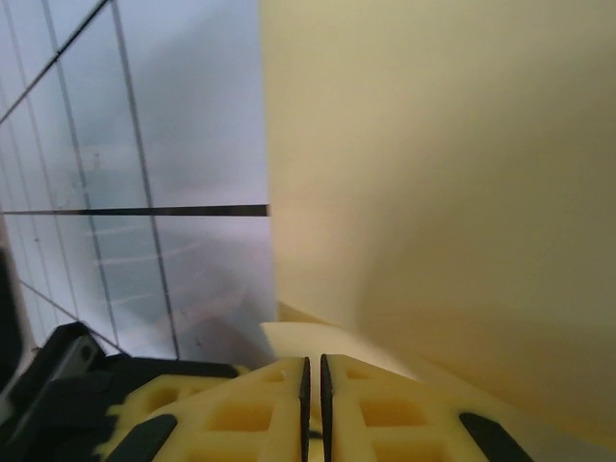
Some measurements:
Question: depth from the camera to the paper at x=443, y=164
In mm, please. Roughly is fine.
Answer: 80 millimetres

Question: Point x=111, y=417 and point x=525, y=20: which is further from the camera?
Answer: Point x=111, y=417

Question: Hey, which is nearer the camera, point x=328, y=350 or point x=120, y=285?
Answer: Point x=328, y=350

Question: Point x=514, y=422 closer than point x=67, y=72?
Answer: Yep

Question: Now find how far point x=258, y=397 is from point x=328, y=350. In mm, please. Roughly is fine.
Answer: 51 millimetres

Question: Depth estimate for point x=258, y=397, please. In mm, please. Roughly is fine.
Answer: 70 millimetres

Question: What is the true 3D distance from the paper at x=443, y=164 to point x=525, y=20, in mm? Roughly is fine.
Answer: 28 millimetres

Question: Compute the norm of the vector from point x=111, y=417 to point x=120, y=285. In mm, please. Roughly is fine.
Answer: 147 millimetres

